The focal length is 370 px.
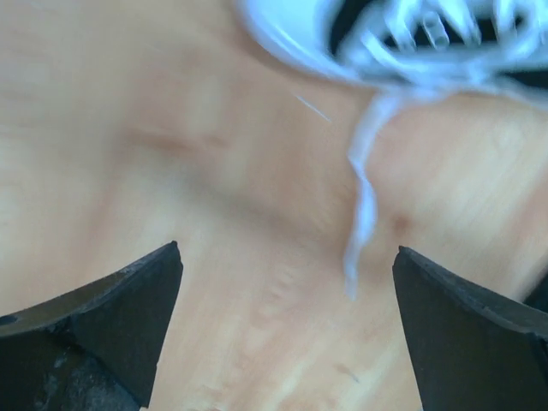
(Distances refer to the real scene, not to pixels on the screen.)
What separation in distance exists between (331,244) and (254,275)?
6.3 centimetres

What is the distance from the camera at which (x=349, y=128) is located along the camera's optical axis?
0.25 m

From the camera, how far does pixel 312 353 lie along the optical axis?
30.0 cm

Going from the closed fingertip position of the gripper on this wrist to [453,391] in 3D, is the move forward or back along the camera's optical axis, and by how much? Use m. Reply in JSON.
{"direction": "back", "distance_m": 0.056}

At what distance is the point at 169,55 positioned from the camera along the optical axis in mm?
237

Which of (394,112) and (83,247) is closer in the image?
(394,112)

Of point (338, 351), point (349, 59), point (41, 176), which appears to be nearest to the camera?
point (349, 59)

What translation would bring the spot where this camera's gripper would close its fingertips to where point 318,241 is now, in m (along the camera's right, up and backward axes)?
(0.027, -0.007, -0.121)

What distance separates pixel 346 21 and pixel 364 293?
0.19 m

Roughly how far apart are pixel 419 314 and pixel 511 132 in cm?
18.9

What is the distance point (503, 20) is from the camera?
0.16m

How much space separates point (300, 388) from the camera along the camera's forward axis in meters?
0.31

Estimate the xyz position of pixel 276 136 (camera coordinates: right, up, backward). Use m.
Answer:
(0.002, 0.046, -0.249)

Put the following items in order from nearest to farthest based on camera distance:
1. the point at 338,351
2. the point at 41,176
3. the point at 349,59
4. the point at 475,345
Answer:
the point at 475,345, the point at 349,59, the point at 41,176, the point at 338,351

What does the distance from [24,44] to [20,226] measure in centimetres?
12.5

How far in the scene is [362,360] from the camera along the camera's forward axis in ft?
0.99

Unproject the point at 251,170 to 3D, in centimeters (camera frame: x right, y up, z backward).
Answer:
(-1.5, 2.4, -25.7)

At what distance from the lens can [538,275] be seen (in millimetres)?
273

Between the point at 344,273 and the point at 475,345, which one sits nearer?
the point at 475,345

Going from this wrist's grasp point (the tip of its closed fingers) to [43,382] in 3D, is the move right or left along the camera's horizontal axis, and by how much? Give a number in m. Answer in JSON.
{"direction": "left", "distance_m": 0.046}

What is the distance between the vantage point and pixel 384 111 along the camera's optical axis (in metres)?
0.24

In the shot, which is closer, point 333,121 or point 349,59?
point 349,59

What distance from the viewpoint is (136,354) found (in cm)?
10.7

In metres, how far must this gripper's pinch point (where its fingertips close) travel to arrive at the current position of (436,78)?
0.12

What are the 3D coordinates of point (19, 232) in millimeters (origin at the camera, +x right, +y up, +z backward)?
(-186, -20, -277)

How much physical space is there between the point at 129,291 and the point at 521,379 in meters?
0.09

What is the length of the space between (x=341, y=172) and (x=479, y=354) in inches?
7.21
